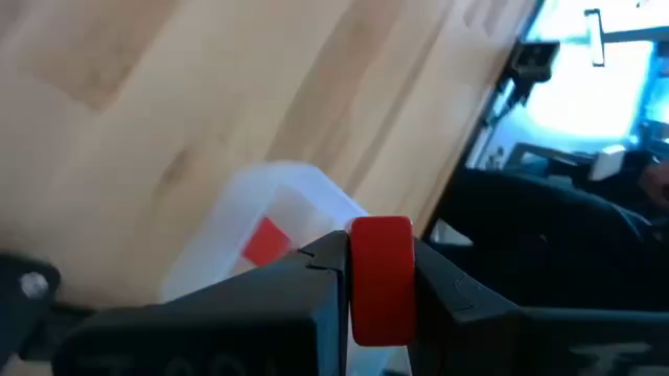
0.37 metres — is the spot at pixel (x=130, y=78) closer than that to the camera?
Yes
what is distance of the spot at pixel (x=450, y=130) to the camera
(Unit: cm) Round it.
About 40 centimetres
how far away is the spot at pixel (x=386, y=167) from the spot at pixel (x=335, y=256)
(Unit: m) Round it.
About 0.27 metres
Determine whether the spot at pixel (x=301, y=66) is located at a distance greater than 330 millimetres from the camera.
No
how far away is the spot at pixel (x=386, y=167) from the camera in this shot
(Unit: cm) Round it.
About 34 centimetres
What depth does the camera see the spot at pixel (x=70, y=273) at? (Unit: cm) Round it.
About 18 centimetres
